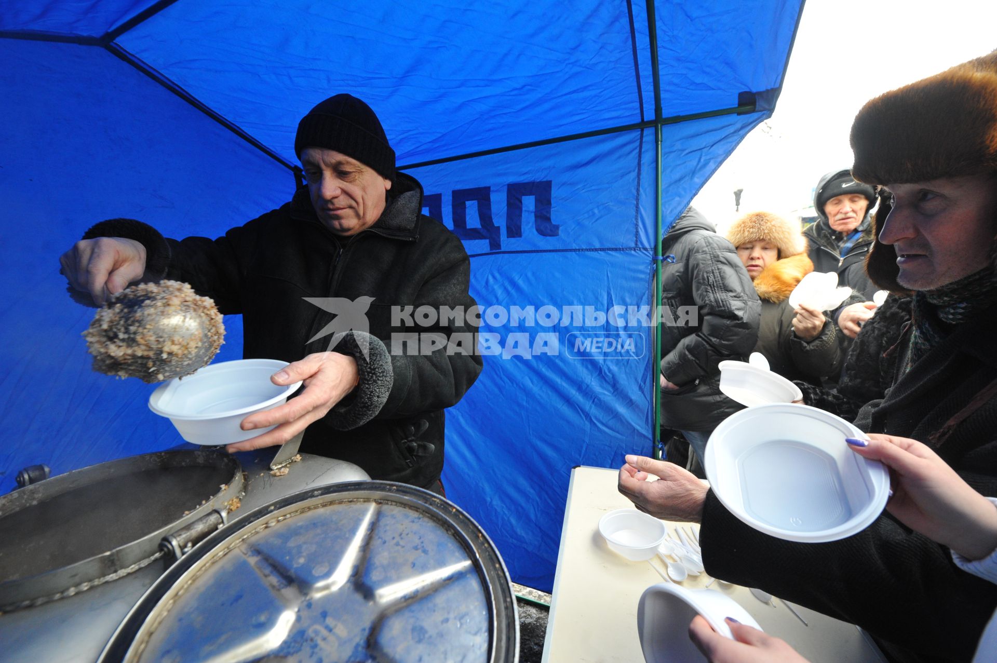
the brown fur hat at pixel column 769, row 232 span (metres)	0.259
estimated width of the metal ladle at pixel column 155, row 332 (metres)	0.126
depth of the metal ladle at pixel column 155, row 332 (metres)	0.570
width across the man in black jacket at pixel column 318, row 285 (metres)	0.644
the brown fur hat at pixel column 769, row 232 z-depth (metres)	1.544
